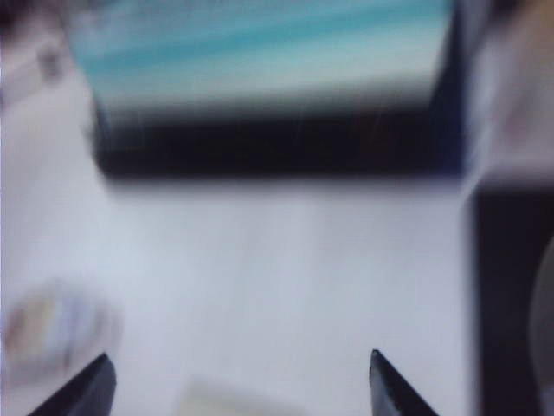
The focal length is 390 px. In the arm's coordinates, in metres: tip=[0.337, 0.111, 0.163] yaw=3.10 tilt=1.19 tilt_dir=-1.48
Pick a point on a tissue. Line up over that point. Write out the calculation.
Tissue: pixel (229, 401)
Spot straight below the gripper: below the picture
Offset right in the picture ≈ -0.069 m
Offset up in the picture ≈ 0.016 m
Picture right, in the arm's axes = (cos(yaw), sin(yaw)) = (cos(3.10), sin(3.10)) = (-0.999, 0.042)
Picture up, in the arm's axes = (-sin(yaw), cos(yaw)) = (-0.042, -0.999)
Move = offset right × picture right + offset up × picture up = -0.069 × (-0.999, 0.042) + 0.016 × (-0.042, -0.999) = (0.068, -0.019) m
Goal = tip + move = (0.337, 0.111) + (0.068, -0.019) = (0.405, 0.092) m
Distance to move = √(0.068² + (-0.019)²) = 0.071 m
Lined up before moving (within 0.02 m)? 0.071 ≥ 0.02, so no
